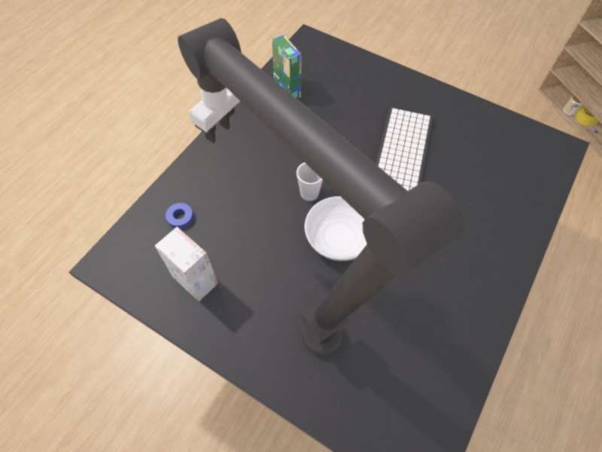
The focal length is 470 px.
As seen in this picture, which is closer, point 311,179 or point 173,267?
point 173,267

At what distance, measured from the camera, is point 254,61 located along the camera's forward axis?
2.533 metres

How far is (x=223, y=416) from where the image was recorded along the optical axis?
1650 millimetres

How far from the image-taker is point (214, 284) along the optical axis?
1127mm

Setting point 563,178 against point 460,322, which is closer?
point 460,322

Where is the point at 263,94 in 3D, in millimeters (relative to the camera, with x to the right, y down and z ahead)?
(-48, -168, 601)

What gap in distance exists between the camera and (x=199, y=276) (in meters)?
1.038

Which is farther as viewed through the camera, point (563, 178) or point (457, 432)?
point (563, 178)

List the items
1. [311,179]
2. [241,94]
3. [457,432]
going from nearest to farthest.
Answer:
[241,94] < [457,432] < [311,179]

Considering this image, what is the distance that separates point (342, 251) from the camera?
46.40 inches

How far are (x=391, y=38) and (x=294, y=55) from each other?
155.3 centimetres

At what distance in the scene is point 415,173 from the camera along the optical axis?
1284 millimetres

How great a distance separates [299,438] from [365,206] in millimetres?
1365

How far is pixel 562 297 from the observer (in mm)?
1880

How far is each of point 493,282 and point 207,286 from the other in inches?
27.11

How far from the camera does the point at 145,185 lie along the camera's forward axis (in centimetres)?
213.0

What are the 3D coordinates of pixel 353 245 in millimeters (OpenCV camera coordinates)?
(132, 50, 1186)

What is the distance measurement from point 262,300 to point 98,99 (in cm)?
178.0

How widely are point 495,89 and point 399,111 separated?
1.325m

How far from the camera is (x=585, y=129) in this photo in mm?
2308

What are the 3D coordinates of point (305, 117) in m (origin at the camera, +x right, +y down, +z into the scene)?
(0.005, -0.128, 0.558)

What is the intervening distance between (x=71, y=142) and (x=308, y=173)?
1.527 m

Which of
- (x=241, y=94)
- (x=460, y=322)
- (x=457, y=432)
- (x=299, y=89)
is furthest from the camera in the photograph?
(x=299, y=89)
